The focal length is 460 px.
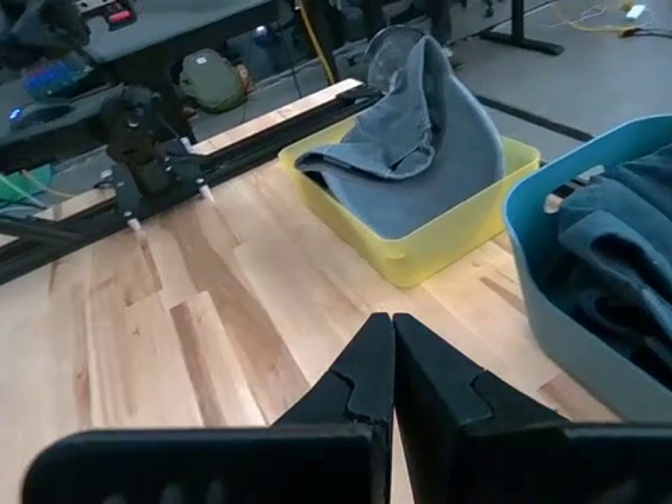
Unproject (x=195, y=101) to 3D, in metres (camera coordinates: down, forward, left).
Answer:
(-1.175, 3.575, 1.096)

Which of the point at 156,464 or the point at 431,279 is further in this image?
the point at 431,279

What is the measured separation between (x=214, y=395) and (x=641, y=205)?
0.351 m

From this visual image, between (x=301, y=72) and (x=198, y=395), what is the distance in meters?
3.558

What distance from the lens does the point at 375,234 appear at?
0.397 metres

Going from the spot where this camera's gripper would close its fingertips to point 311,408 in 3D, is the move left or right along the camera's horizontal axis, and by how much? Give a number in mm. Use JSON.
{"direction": "left", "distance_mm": 18}

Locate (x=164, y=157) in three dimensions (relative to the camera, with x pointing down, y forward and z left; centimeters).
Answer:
(-13.6, 66.0, 24.6)

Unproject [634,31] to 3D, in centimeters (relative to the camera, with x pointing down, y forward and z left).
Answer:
(-142.9, 283.7, -193.5)

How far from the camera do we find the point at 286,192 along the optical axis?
24.39 inches

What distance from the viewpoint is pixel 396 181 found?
46.4 centimetres

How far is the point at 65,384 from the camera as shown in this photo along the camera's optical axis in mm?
447

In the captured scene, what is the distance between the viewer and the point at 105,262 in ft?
1.964

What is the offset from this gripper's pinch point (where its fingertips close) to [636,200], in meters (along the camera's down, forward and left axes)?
(-0.051, 0.168, -0.175)

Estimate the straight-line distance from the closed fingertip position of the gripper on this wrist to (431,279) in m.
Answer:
0.330

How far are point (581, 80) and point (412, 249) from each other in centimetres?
268.2

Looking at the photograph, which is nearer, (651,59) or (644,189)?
(644,189)

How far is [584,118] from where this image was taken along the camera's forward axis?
2204mm

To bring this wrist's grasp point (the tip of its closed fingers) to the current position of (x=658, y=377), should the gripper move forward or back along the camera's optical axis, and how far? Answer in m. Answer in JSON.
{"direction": "forward", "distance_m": 0.137}

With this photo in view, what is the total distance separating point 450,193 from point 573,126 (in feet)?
6.903

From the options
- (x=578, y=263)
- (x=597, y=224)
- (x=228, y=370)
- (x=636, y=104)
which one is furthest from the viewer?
(x=636, y=104)

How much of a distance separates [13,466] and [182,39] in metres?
0.914

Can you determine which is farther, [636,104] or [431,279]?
[636,104]

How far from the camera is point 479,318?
38.0cm

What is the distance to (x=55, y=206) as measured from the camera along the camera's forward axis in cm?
75.7

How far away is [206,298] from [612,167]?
399 mm

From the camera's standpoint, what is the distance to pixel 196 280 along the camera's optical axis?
521mm

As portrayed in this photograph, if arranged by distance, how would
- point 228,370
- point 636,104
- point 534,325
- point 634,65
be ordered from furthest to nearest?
point 634,65 > point 636,104 > point 228,370 > point 534,325
